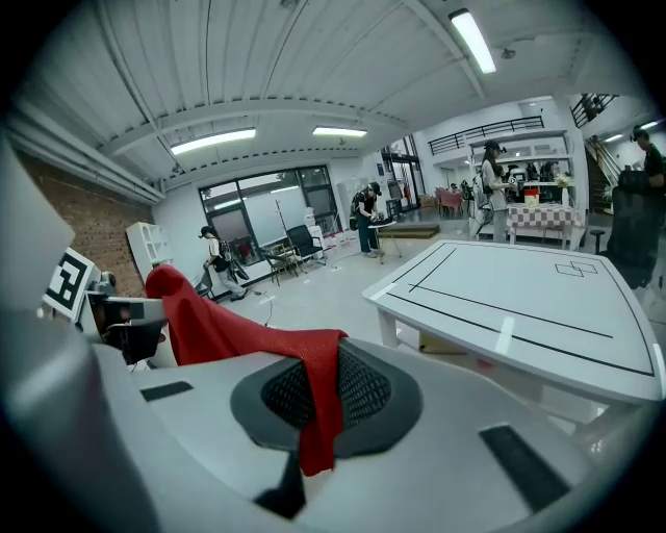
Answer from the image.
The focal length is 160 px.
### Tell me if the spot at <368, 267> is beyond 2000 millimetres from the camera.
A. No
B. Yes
B.

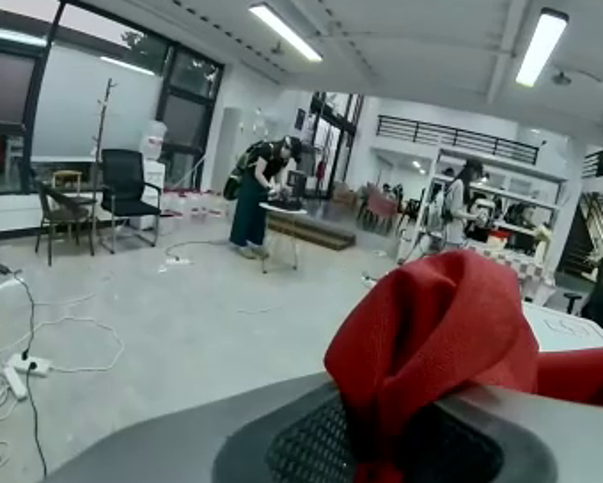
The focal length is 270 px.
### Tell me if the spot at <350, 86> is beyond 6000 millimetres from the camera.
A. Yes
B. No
B.

